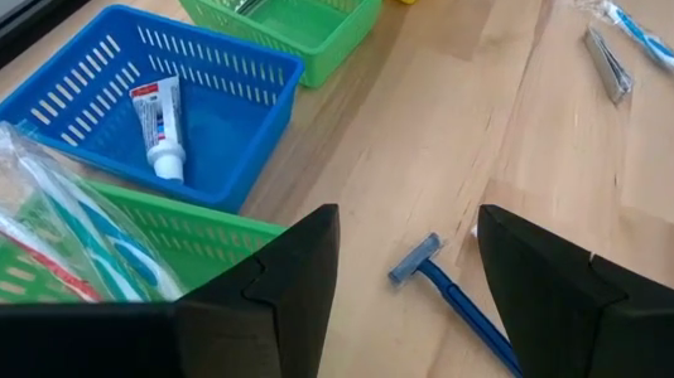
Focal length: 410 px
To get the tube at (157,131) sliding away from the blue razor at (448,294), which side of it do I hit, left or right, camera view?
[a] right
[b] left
[a]
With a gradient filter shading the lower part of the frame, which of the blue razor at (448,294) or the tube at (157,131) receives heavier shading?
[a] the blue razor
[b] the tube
[a]
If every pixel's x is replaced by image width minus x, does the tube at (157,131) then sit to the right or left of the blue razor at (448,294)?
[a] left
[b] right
[b]
